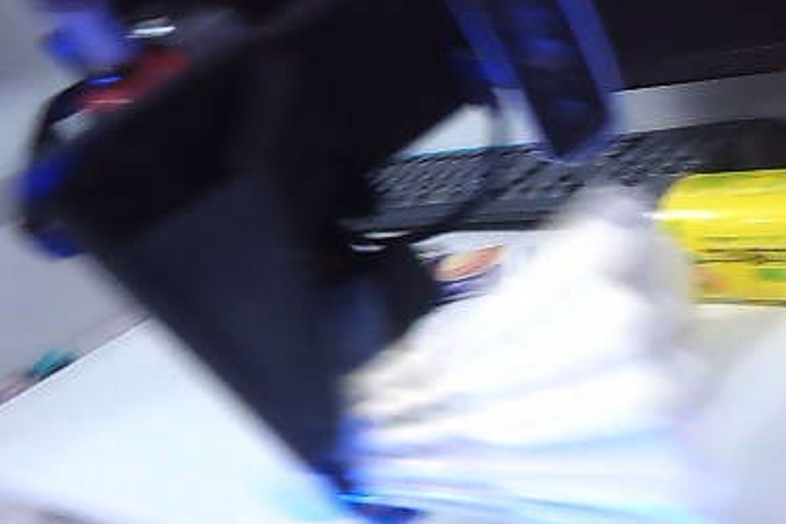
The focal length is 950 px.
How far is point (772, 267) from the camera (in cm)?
44.5
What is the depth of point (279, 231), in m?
0.186
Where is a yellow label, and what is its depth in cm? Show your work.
Pixel: (759, 233)
Endpoints: (760, 172), (760, 300)
Apparent span = 300 - 172 = 128 px
Actual span ≈ 6.1 cm
Depth = focal length · actual span / apparent span = 950 · 6.1 / 128 = 45.3 cm
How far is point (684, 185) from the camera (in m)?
0.484
